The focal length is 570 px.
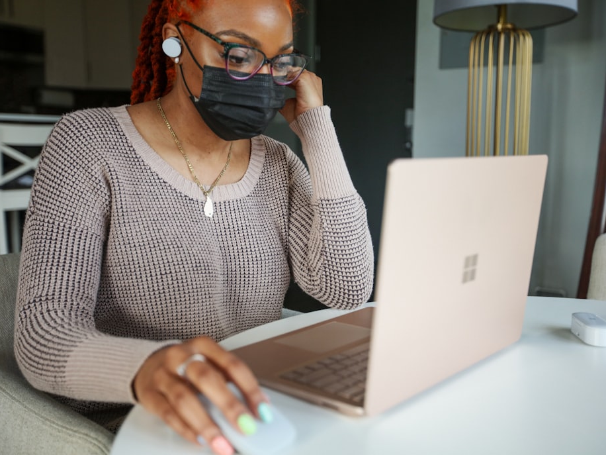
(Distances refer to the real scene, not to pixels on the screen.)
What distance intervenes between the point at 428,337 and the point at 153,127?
2.23 ft

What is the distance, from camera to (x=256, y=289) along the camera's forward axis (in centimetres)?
106

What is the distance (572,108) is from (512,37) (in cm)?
53

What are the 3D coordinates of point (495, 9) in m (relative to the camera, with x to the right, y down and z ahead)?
(0.78, -0.88, 2.31)

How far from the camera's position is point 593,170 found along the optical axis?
2563mm

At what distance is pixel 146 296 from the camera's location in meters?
0.93

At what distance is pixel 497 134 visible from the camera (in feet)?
7.80

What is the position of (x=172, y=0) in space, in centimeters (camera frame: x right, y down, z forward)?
(-24, -42, 105)

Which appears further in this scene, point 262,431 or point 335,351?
point 335,351

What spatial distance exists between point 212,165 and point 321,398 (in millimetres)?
596

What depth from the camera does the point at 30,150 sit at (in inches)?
130

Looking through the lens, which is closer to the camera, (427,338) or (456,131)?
(427,338)

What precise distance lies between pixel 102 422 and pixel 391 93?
3045 millimetres

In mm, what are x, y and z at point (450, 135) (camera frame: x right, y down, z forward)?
(779, -486, 3012)

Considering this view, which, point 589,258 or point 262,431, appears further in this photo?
point 589,258

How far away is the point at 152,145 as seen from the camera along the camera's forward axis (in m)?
1.02

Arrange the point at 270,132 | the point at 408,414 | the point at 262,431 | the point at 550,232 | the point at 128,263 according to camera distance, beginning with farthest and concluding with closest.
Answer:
the point at 270,132
the point at 550,232
the point at 128,263
the point at 408,414
the point at 262,431

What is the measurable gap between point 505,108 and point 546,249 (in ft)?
2.31

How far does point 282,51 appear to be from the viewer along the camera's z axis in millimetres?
1013

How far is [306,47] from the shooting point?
4.04 m

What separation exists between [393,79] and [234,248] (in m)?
2.81

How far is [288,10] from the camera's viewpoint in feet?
3.36

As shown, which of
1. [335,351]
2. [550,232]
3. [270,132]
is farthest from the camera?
[270,132]
